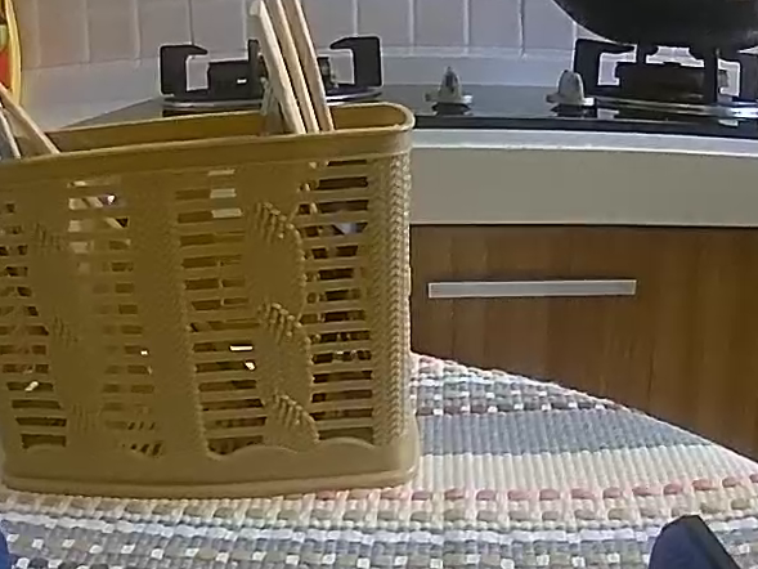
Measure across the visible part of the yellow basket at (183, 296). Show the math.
Actual size: about 16.0 cm
Edges: (173, 119), (195, 494)
Size in the image = sqrt((195 - 173)^2 + (494 - 119)^2) = 376 px
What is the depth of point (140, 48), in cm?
102.8
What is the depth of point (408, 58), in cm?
102.0
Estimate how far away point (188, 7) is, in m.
1.009
